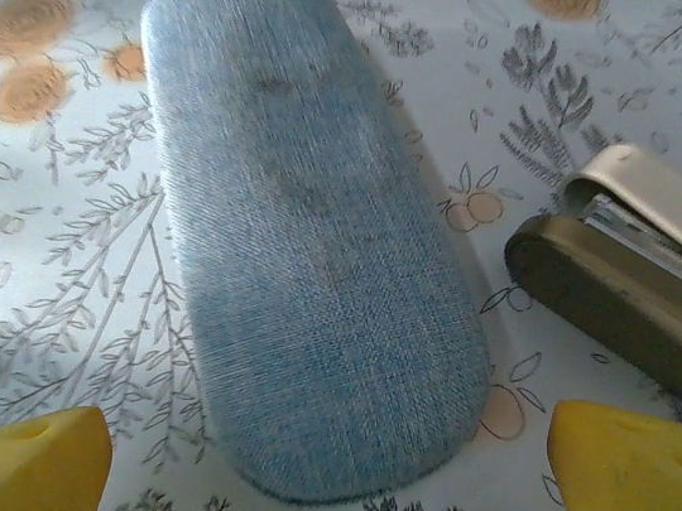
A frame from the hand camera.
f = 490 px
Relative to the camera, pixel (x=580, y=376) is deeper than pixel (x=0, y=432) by 4.5 cm.
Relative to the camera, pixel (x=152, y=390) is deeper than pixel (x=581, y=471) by 3.8 cm.
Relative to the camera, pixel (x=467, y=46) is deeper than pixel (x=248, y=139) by 5.8 cm.
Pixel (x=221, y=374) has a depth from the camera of 10.1 cm.
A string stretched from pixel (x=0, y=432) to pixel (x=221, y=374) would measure 3.9 cm.
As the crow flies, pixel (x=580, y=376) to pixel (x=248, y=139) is 10.0 cm.
